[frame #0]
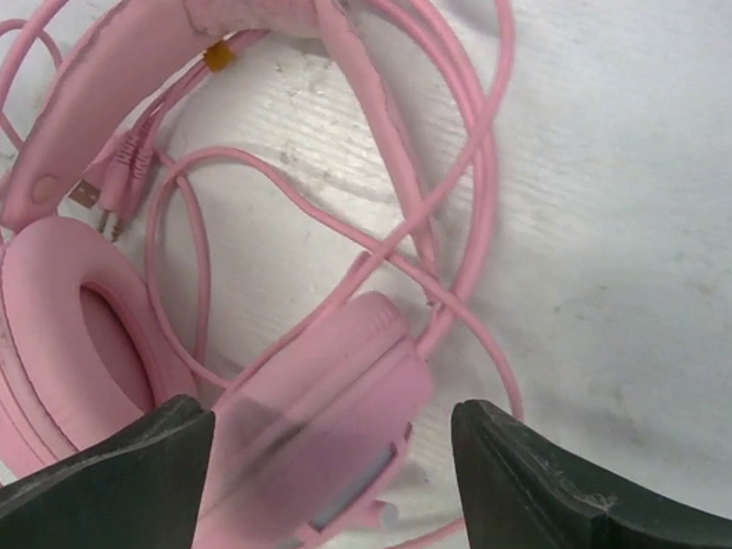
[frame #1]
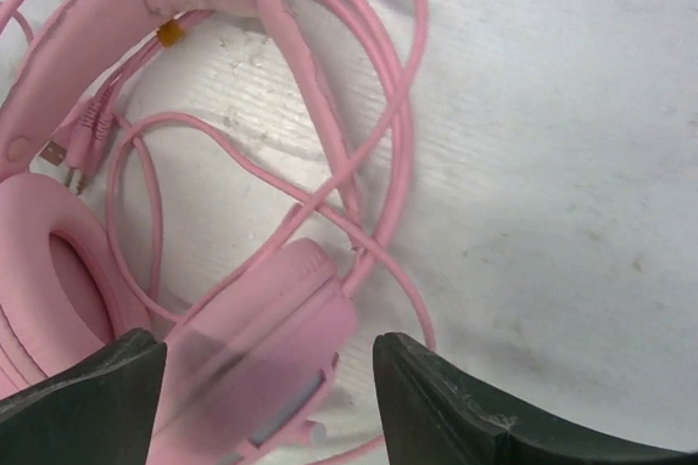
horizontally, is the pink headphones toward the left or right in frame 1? left
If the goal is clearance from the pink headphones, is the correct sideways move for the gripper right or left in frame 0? right
